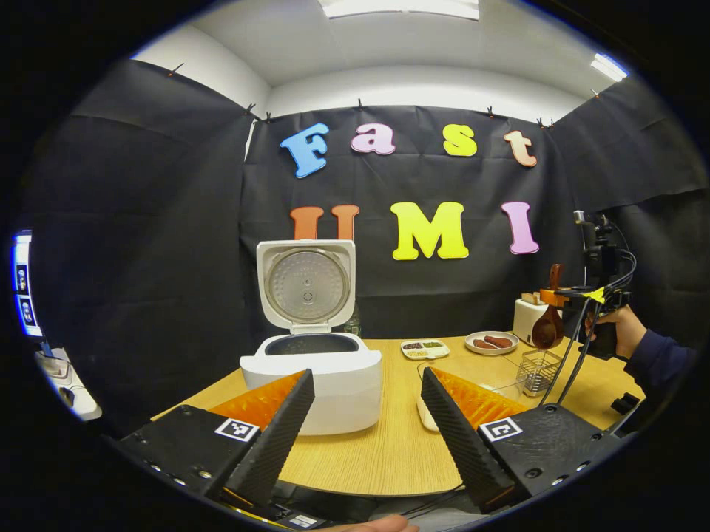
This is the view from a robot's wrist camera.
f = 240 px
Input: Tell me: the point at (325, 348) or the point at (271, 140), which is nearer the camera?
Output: I'd say the point at (325, 348).
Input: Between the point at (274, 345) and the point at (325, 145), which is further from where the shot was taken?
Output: That's the point at (325, 145).
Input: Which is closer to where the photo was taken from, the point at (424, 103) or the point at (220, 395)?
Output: The point at (220, 395) is closer.
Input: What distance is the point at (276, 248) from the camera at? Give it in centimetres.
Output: I'd estimate 48.5cm.
